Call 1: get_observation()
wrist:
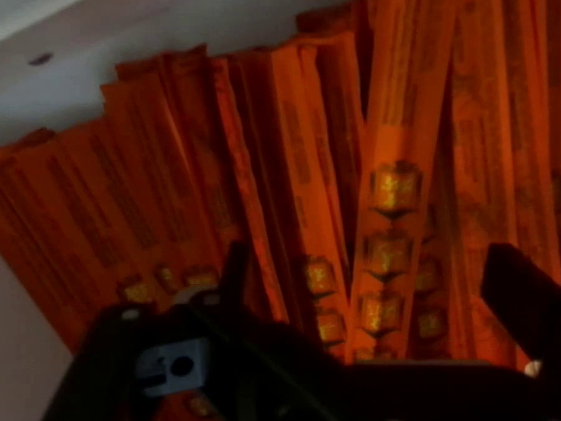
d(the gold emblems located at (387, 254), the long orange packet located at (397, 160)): 4.1 cm.
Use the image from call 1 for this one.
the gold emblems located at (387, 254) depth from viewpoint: 18.8 cm.
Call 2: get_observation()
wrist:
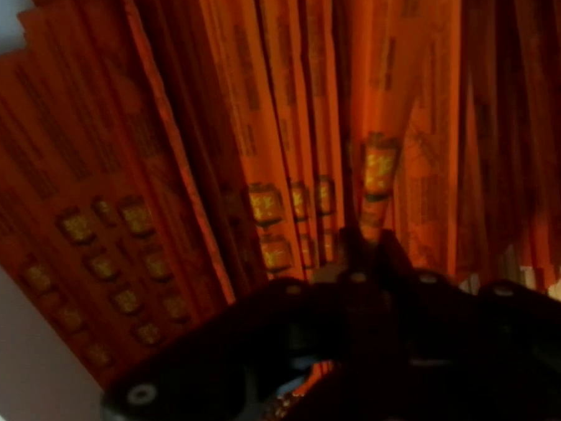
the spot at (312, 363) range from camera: 12.5 cm.
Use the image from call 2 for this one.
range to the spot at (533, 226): 22.1 cm.
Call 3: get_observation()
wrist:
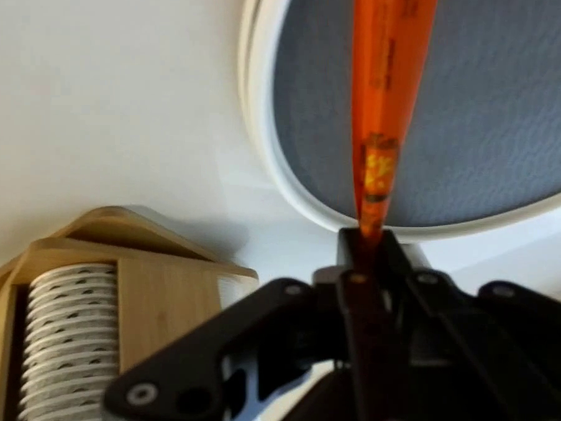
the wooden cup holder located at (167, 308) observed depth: 38.9 cm.
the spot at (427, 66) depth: 29.3 cm.
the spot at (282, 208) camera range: 42.8 cm.
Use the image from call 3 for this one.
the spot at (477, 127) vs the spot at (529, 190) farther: The spot at (529, 190).
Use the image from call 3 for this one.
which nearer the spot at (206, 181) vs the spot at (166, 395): The spot at (166, 395).
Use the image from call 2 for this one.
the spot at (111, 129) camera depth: 21.0 cm.
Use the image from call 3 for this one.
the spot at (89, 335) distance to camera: 35.0 cm.
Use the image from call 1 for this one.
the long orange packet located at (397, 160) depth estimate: 17.1 cm.
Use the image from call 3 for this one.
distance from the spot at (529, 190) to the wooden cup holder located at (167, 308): 37.4 cm.
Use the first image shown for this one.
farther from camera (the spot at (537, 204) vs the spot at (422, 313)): The spot at (422, 313).
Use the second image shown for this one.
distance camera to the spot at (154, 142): 20.8 cm.
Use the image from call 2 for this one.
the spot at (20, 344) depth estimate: 21.7 cm.
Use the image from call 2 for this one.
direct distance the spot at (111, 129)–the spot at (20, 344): 11.1 cm.
